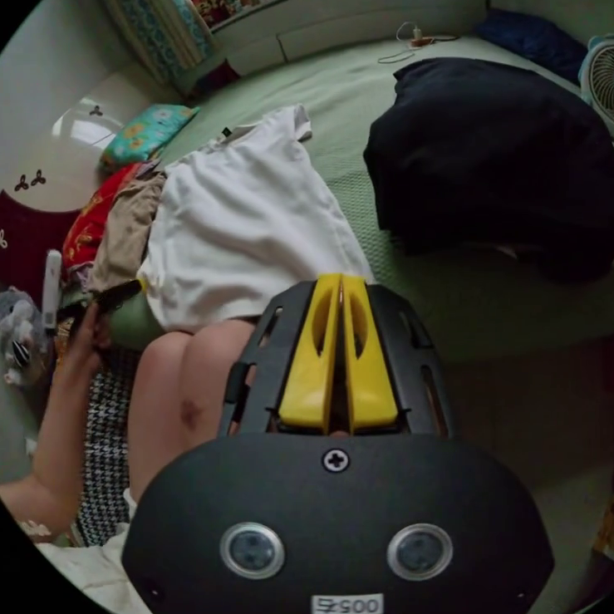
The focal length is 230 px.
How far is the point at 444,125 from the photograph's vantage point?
15.3 centimetres

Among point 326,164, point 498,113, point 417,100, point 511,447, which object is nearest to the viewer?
point 498,113

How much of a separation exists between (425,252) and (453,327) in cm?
8.2

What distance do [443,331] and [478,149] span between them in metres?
0.18

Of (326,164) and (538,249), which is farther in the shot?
(326,164)

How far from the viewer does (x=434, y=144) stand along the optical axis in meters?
0.16

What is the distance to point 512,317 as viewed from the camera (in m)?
0.18

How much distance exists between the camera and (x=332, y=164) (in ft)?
1.14

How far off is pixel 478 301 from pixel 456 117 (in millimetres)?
189

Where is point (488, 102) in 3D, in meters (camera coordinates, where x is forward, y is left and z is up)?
(0.118, -0.163, 0.191)

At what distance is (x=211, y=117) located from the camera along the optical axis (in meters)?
0.81

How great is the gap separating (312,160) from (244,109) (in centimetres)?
61.3

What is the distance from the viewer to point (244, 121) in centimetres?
59.9

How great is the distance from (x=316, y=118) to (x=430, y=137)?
1.340 feet

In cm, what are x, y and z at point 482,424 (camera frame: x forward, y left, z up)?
(16.9, -16.3, -12.0)

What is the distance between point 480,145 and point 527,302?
16.6 cm

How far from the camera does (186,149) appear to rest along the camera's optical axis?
2.370ft

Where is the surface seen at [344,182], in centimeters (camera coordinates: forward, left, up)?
(32.1, -5.3, 19.0)

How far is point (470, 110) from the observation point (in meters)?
0.13

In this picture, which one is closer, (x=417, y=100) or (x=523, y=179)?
(x=523, y=179)

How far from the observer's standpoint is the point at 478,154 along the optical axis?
13.4 cm

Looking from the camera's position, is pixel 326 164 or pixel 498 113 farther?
pixel 326 164

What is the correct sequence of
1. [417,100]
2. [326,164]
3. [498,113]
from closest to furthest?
1. [498,113]
2. [417,100]
3. [326,164]
